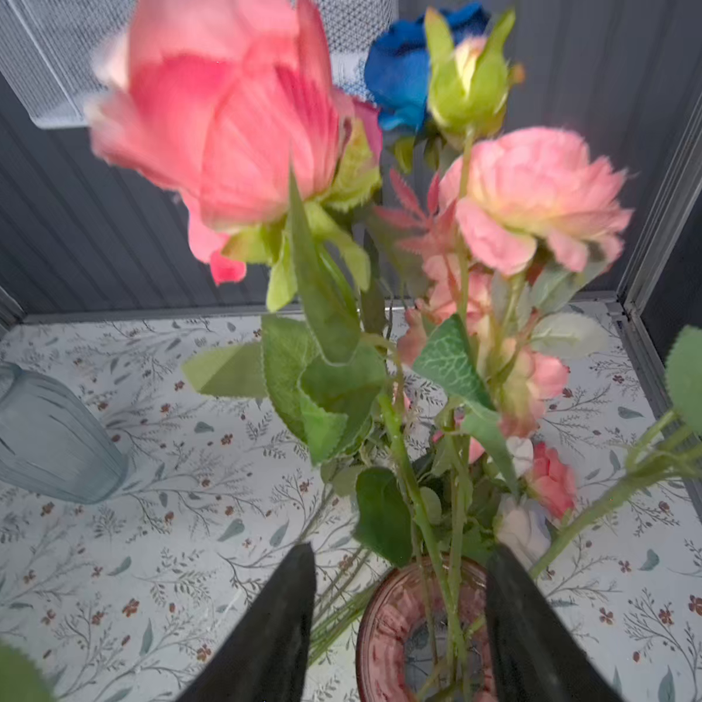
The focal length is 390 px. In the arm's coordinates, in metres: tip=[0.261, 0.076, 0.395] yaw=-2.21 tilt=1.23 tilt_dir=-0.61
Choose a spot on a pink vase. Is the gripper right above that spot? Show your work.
Pink vase: pixel (392, 651)
Spot straight below the gripper: (430, 697)
Gap right in the image ≈ -0.020 m
Gap up in the image ≈ 0.010 m
Image right, in the arm's axes = (cos(yaw), sin(yaw)) = (cos(-2.21), sin(-2.21)) = (-0.597, -0.803)
Image up, in the arm's axes = (-sin(yaw), cos(yaw)) = (0.803, -0.597)
Move = gap right × image right + gap up × image up = -0.020 × (-0.597, -0.803) + 0.010 × (0.803, -0.597) = (0.020, 0.010) m
New position = tip + move = (0.261, 0.076) + (0.020, 0.010) = (0.281, 0.086) m
Length of the move = √(0.020² + 0.010²) = 0.022 m
Lined up (within 0.02 m)? 0.022 ≥ 0.02, so no
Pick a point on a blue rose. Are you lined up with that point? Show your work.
Blue rose: pixel (395, 74)
Spot straight below the gripper: (430, 697)
Gap right in the image ≈ 0.005 m (measured parallel to the ground, though from here the point appears left of the landing spot)
Gap up in the image ≈ 0.172 m
Image right, in the arm's axes = (cos(yaw), sin(yaw)) = (cos(-2.21), sin(-2.21)) = (-0.597, -0.803)
Image up, in the arm's axes = (-sin(yaw), cos(yaw)) = (0.803, -0.597)
Move = gap right × image right + gap up × image up = 0.005 × (-0.597, -0.803) + 0.172 × (0.803, -0.597) = (0.135, -0.107) m
New position = tip + move = (0.261, 0.076) + (0.135, -0.107) = (0.396, -0.031) m
Length of the move = √(0.135² + (-0.107)²) = 0.172 m
Lined up (within 0.02 m)? 0.172 ≥ 0.02, so no
